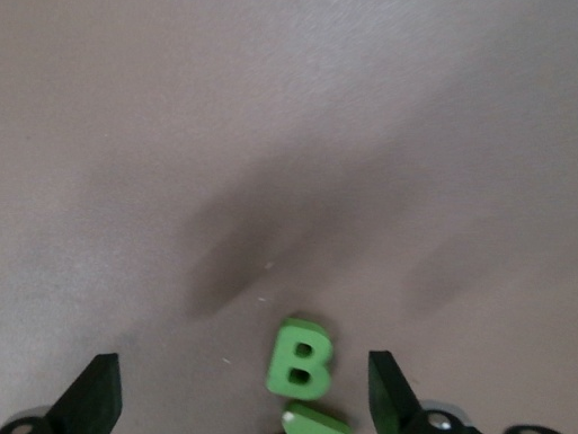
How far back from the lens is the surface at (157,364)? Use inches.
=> 7.4 inches
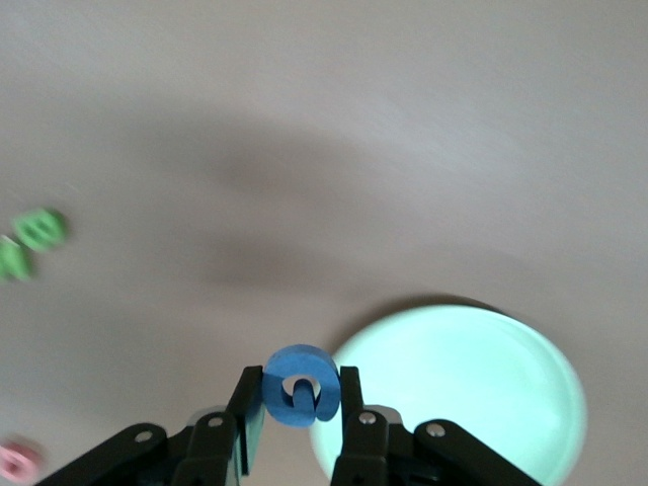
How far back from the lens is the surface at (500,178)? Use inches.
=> 10.6 inches
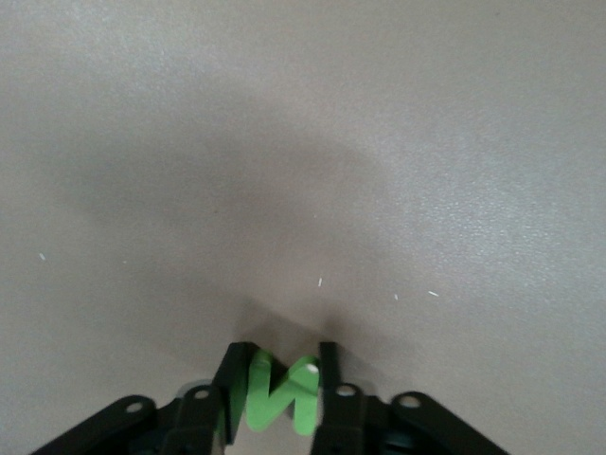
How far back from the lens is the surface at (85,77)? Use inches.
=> 5.8 inches
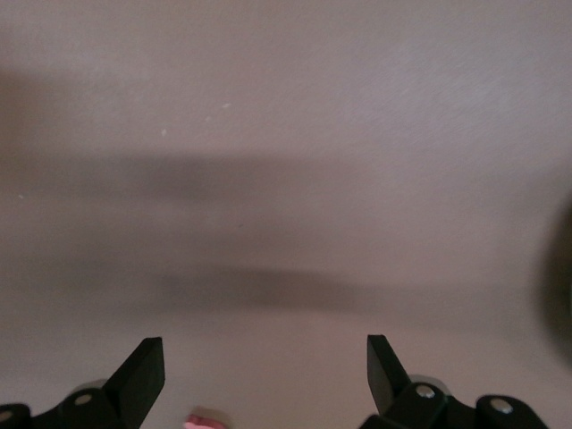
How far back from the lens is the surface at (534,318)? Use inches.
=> 9.3 inches
